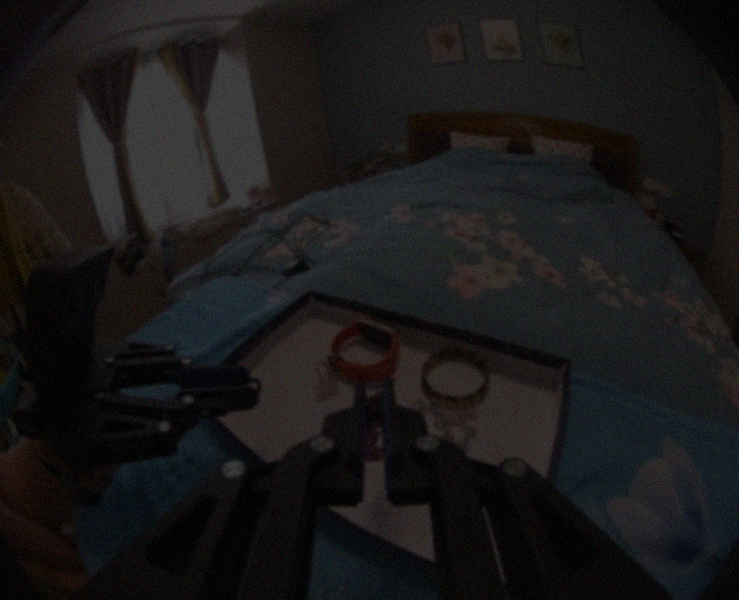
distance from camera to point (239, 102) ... 1760 mm.
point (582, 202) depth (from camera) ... 1004 mm.
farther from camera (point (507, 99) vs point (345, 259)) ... Point (507, 99).
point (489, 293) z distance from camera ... 439 mm.
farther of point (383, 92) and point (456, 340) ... Point (383, 92).
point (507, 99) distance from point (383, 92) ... 1073 mm.
